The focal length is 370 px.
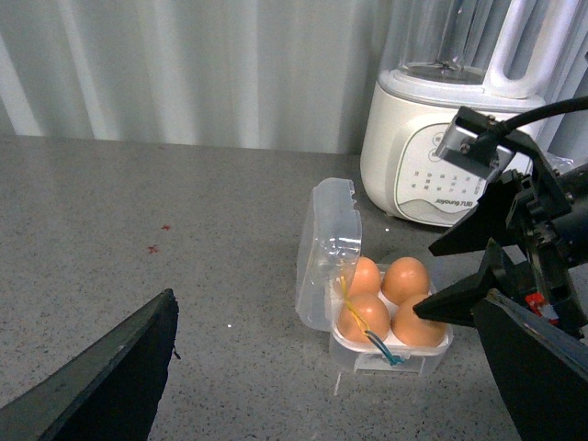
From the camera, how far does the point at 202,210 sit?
1.681 ft

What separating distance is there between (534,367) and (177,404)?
0.257m

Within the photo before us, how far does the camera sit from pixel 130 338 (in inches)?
3.03

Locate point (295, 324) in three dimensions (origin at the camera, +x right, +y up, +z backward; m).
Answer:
(0.002, -0.092, -0.342)

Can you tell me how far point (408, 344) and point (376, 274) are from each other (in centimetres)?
6.9

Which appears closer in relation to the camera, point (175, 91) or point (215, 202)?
point (215, 202)

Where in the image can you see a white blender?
(432, 156)

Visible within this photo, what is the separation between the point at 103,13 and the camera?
23.36 inches

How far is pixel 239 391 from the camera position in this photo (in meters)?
0.281

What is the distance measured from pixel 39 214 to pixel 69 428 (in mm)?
521

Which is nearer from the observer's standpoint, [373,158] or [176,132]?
[373,158]

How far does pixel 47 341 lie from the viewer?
0.311 m

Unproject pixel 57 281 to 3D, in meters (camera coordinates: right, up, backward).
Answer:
(-0.244, -0.057, -0.375)

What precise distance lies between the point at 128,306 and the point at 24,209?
0.271 metres

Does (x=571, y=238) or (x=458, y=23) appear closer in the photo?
(x=571, y=238)

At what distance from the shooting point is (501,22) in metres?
0.451

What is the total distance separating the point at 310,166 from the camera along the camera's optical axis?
2.211 ft

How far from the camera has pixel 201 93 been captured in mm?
658
